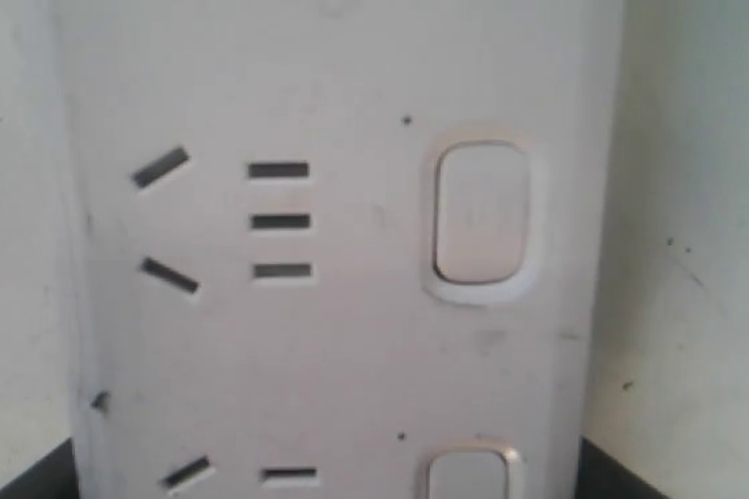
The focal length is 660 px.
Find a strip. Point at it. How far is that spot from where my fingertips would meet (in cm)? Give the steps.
Where the fingertips would meet: at (328, 465), depth ≈ 12.0 cm
Strip: at (335, 348), depth ≈ 8.2 cm
Ahead = object depth - fingertip depth = 8.2 - 12.0 = -3.8 cm
Right of the fingertips ≈ 0.0 cm
Down from the fingertips ≈ -2.5 cm
Distance = sqrt(ahead^2 + right^2 + down^2) = sqrt((-3.8)^2 + 0.0^2 + (-2.5)^2) = 4.5 cm
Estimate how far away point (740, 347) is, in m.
0.120
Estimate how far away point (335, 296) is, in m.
0.080
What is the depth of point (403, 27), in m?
0.072
